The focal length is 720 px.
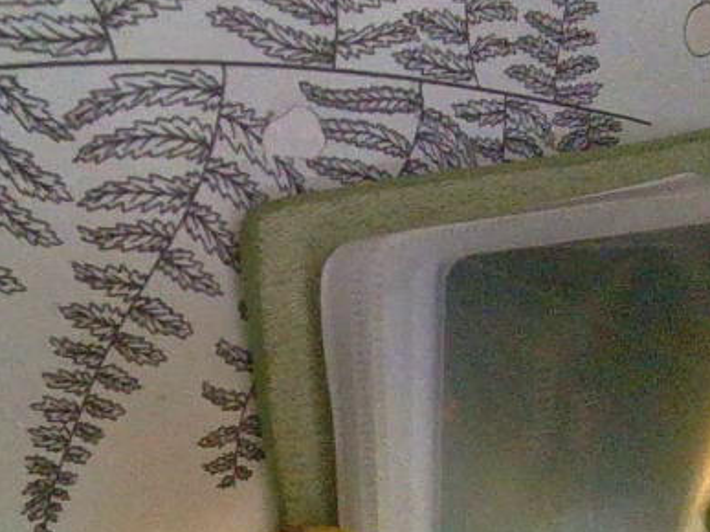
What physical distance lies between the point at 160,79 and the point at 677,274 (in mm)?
82

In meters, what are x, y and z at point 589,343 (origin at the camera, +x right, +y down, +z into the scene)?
(0.033, 0.011, 0.105)

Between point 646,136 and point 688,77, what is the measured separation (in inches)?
0.45

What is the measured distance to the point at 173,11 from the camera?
72 mm

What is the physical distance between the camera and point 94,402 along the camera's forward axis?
0.07 meters

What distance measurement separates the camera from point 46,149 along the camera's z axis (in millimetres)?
68

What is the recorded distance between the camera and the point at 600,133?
0.10 m

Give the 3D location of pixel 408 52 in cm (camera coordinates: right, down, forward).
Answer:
(0.6, -2.5, 8.7)

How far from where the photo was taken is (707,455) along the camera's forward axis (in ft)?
0.40

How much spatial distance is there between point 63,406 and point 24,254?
0.02 metres

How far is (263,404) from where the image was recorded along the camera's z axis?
3.33 inches

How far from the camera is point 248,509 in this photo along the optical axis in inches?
3.42

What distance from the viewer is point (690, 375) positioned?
0.12 metres

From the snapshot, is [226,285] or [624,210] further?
[624,210]

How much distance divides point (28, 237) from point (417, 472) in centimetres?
5.6

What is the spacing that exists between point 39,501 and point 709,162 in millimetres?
103

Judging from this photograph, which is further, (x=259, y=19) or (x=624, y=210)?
(x=624, y=210)

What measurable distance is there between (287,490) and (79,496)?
0.082 feet

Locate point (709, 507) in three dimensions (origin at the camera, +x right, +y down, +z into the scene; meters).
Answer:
(0.059, 0.041, 0.123)

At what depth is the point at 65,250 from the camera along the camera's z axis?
7.0 centimetres

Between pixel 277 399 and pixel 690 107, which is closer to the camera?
pixel 277 399
